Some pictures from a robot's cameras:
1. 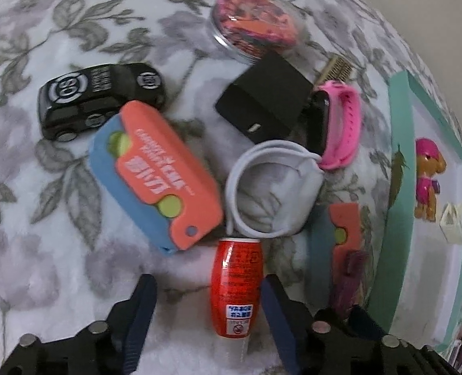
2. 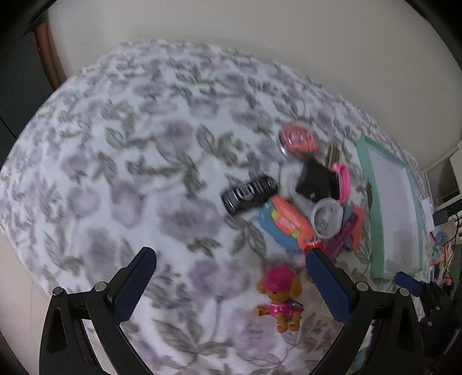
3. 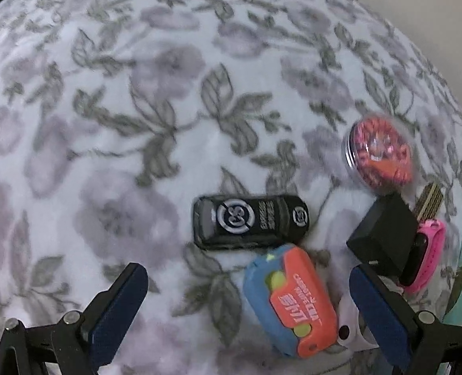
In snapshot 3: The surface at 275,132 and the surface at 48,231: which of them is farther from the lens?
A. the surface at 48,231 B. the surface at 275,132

B

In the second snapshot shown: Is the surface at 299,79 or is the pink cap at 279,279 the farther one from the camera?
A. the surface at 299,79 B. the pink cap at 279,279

A

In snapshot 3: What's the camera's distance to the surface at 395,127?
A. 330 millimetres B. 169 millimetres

B

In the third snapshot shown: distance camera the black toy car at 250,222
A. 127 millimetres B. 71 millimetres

A

